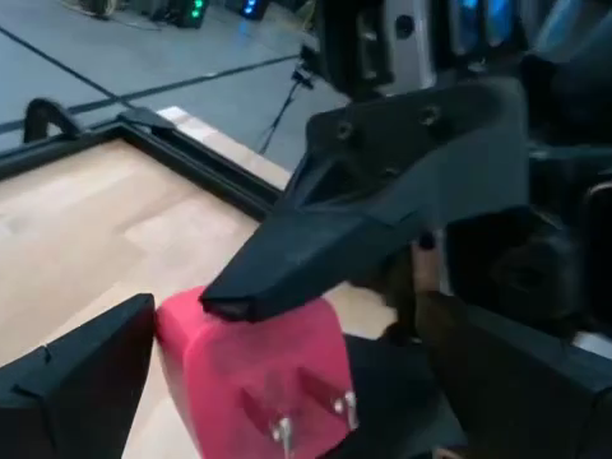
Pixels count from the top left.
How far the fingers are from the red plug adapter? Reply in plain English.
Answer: The gap is 30 millimetres.
